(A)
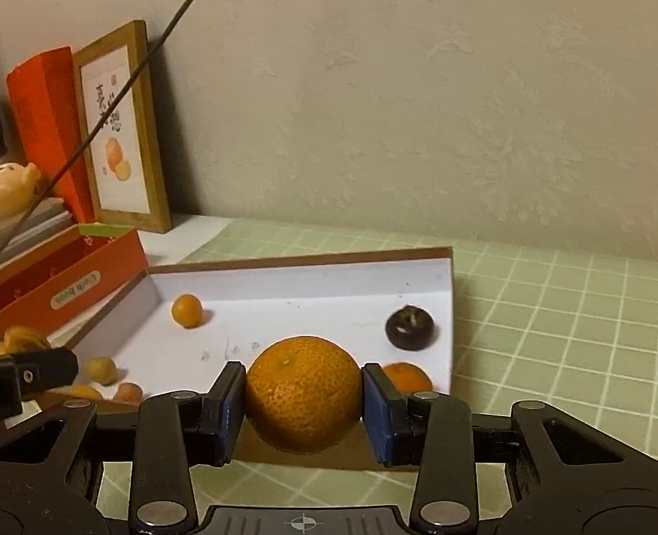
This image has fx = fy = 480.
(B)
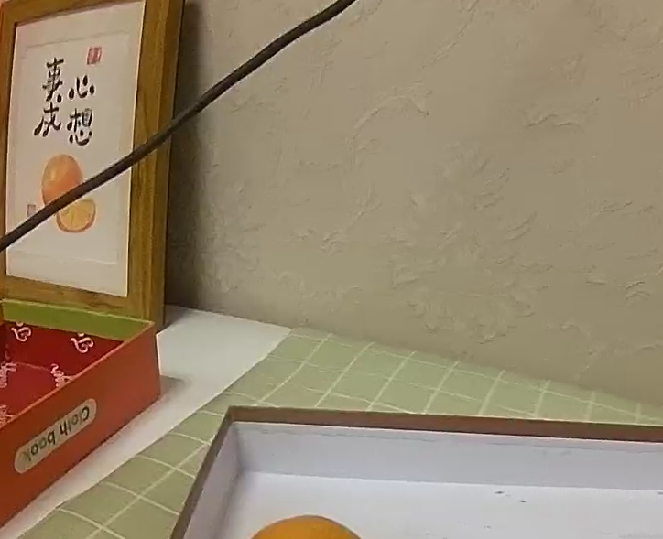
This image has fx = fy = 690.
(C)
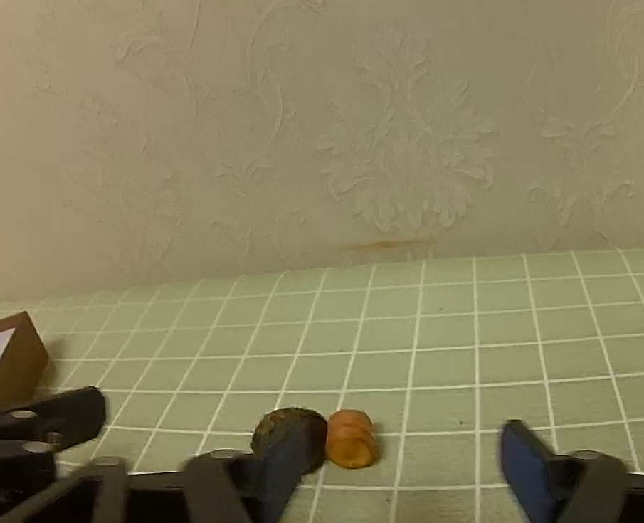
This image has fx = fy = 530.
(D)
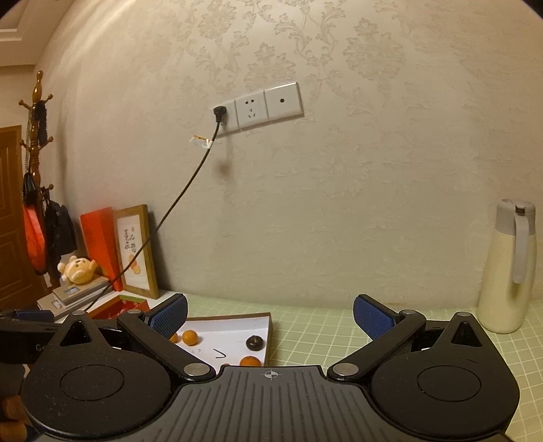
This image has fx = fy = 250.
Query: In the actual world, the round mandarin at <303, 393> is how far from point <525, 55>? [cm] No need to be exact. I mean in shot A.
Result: Best guess: 42 centimetres.
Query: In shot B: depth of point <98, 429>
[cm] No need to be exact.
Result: I'd say 42 centimetres.
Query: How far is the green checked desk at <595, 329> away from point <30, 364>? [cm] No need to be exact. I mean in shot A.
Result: It comes to 38 centimetres.
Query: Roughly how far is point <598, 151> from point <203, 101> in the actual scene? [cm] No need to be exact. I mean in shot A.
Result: Just about 54 centimetres.
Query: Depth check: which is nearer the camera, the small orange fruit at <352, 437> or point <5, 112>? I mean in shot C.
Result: The small orange fruit at <352, 437>, it seems.
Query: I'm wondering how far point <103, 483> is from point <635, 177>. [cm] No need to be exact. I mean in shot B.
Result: 43 centimetres
